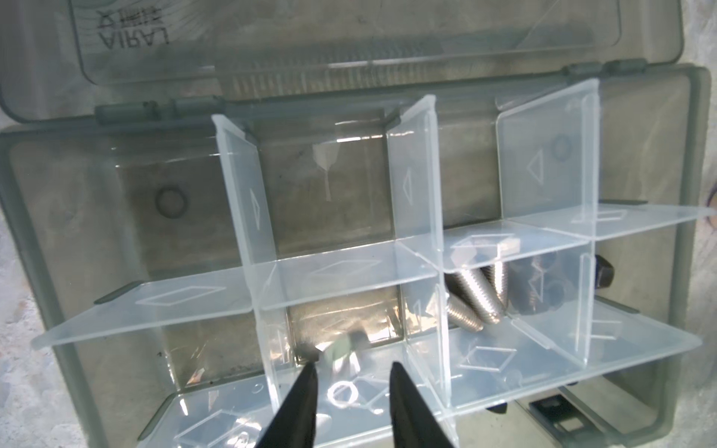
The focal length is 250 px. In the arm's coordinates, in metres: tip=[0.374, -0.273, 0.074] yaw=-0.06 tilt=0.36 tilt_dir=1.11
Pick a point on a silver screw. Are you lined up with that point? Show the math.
Silver screw: pixel (476, 288)
Going straight down, the gripper lands at: (336, 303)
Gap right in the picture: about 0.079 m
Gap up in the picture: about 0.012 m
Picture right, in the arm's axes = (cos(yaw), sin(yaw)) = (cos(-0.06), sin(-0.06)) = (0.998, -0.060)
Picture up, in the arm's axes = (-sin(yaw), cos(yaw)) = (0.060, 0.998)
Move = gap right * picture right + gap up * picture up = 0.079 * (0.998, -0.060) + 0.012 * (0.060, 0.998) = (0.080, 0.007) m
Target = tip + move = (0.374, -0.273) + (0.080, 0.007) = (0.454, -0.266) m
Distance to move = sqrt(0.080^2 + 0.007^2) = 0.080 m
Lined up (within 0.02 m)? 0.080 >= 0.02, so no
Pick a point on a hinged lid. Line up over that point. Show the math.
Hinged lid: pixel (434, 38)
Going straight down, the gripper lands at: (336, 303)
Gap right in the picture: about 0.057 m
Gap up in the picture: about 0.145 m
Picture right, in the arm's axes = (cos(yaw), sin(yaw)) = (cos(-0.06), sin(-0.06)) = (0.998, -0.060)
Picture up, in the arm's axes = (-sin(yaw), cos(yaw)) = (0.060, 0.998)
Move = gap right * picture right + gap up * picture up = 0.057 * (0.998, -0.060) + 0.145 * (0.060, 0.998) = (0.066, 0.141) m
Target = tip + move = (0.374, -0.273) + (0.066, 0.141) = (0.440, -0.132) m
Distance to move = sqrt(0.066^2 + 0.141^2) = 0.156 m
Lined up before moving (within 0.02 m)? 0.156 >= 0.02, so no
